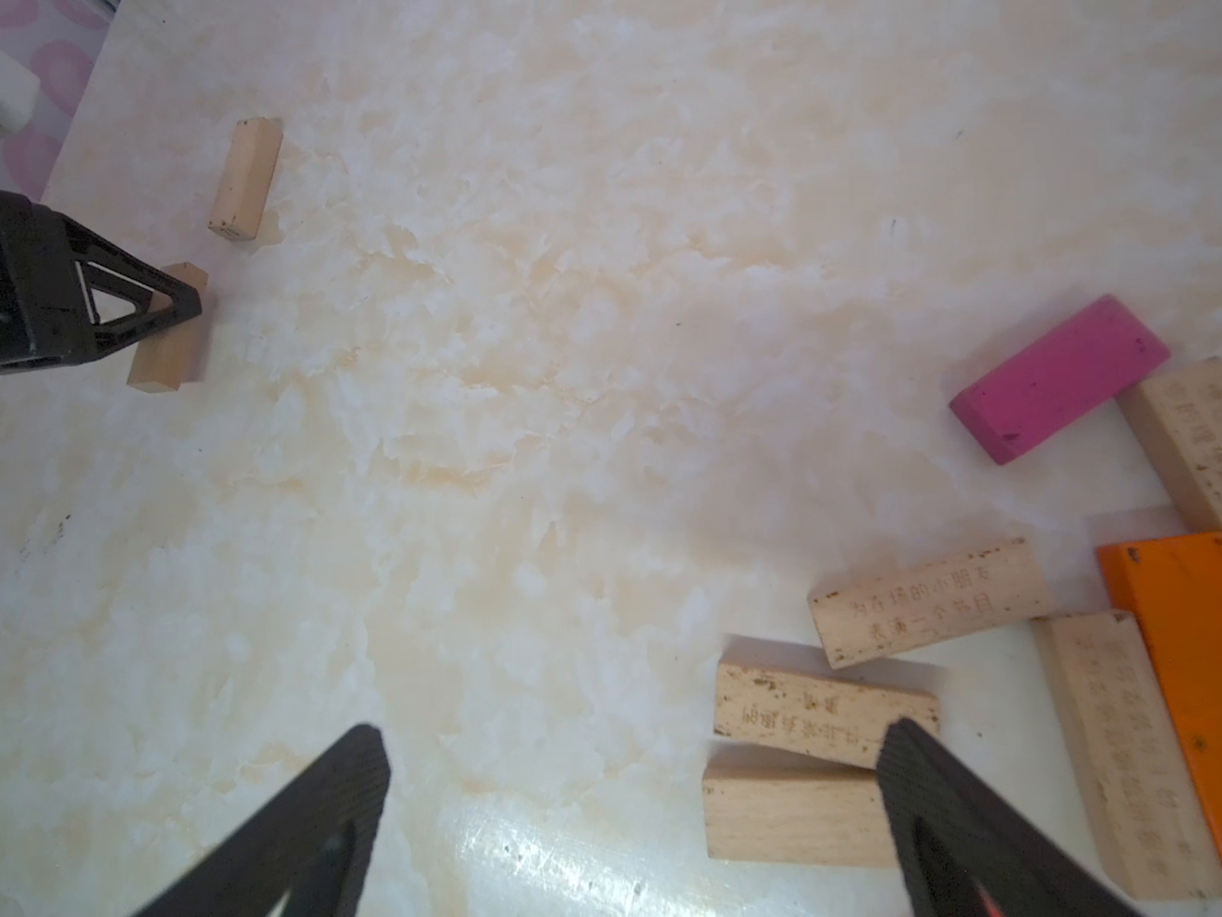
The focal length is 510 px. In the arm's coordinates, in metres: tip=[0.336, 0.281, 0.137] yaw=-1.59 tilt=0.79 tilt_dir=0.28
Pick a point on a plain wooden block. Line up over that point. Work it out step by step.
Plain wooden block: pixel (968, 594)
Where the gripper would land: (708, 685)
Error right in the picture ≈ 0.091 m
Error up in the picture ≈ 0.031 m
Picture right, in the arm's axes = (cos(yaw), sin(yaw)) = (cos(-1.59), sin(-1.59)) = (-0.019, -1.000)
Picture up, in the arm's axes = (-sin(yaw), cos(yaw)) = (1.000, -0.019)
Move = error right × picture right + error up × picture up = 0.091 × (-0.019, -1.000) + 0.031 × (1.000, -0.019) = (0.029, -0.092) m
Target = tip + move = (0.336, 0.281) + (0.029, -0.092) = (0.365, 0.189) m
Length of the move = √(0.029² + (-0.092)²) = 0.096 m
Lined up before moving (within 0.02 m)? 0.096 ≥ 0.02, so no
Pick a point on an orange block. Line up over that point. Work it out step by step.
Orange block: pixel (1172, 581)
Where the gripper would land: (708, 685)
Error right in the picture ≈ 0.150 m
Error up in the picture ≈ 0.034 m
Picture right, in the arm's axes = (cos(yaw), sin(yaw)) = (cos(-1.59), sin(-1.59)) = (-0.019, -1.000)
Picture up, in the arm's axes = (-sin(yaw), cos(yaw)) = (1.000, -0.019)
Move = error right × picture right + error up × picture up = 0.150 × (-0.019, -1.000) + 0.034 × (1.000, -0.019) = (0.031, -0.151) m
Target = tip + move = (0.336, 0.281) + (0.031, -0.151) = (0.367, 0.130) m
Length of the move = √(0.031² + (-0.151)²) = 0.154 m
Lined up before moving (within 0.02 m)? 0.154 ≥ 0.02, so no
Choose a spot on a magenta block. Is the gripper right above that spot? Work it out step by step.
Magenta block: pixel (1096, 354)
Where the gripper would land: (708, 685)
Error right in the picture ≈ 0.142 m
Error up in the picture ≈ 0.107 m
Picture right, in the arm's axes = (cos(yaw), sin(yaw)) = (cos(-1.59), sin(-1.59)) = (-0.019, -1.000)
Picture up, in the arm's axes = (-sin(yaw), cos(yaw)) = (1.000, -0.019)
Move = error right × picture right + error up × picture up = 0.142 × (-0.019, -1.000) + 0.107 × (1.000, -0.019) = (0.104, -0.144) m
Target = tip + move = (0.336, 0.281) + (0.104, -0.144) = (0.440, 0.137) m
Length of the move = √(0.104² + (-0.144)²) = 0.178 m
Lined up (within 0.02 m)? 0.178 ≥ 0.02, so no
